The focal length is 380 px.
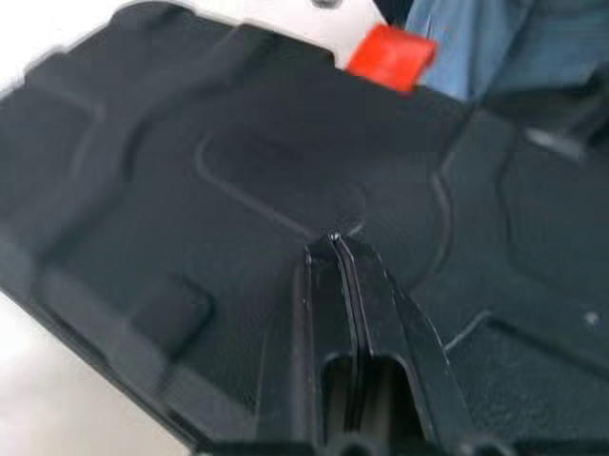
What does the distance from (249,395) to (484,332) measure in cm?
5.9

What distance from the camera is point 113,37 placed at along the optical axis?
158 millimetres

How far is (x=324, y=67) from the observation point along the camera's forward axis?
0.467 ft

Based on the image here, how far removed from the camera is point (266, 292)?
0.329 ft

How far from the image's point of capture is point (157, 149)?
0.413ft

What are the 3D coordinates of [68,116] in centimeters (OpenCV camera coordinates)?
(-8.5, -4.1, 13.5)

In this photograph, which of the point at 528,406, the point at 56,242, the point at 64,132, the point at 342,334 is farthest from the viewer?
the point at 64,132

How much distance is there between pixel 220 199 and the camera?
114mm

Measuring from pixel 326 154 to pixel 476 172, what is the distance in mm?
47

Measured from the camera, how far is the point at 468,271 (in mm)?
100

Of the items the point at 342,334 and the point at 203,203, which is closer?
the point at 342,334

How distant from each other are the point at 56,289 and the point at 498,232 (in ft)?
0.414

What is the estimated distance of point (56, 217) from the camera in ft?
0.374

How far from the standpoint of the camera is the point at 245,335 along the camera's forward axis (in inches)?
3.72

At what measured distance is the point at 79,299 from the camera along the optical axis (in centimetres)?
10.2

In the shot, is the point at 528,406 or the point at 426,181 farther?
the point at 426,181

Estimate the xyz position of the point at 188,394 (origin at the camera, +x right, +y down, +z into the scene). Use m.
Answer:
(-0.027, 0.040, 0.089)

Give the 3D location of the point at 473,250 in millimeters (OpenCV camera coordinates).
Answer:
(47, 6, 103)

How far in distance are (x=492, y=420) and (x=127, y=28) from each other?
192 millimetres

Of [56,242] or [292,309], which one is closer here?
[292,309]

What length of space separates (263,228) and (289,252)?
0.42 inches

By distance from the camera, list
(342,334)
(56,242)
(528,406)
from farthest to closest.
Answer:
1. (56,242)
2. (528,406)
3. (342,334)

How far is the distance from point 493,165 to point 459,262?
3.9 cm
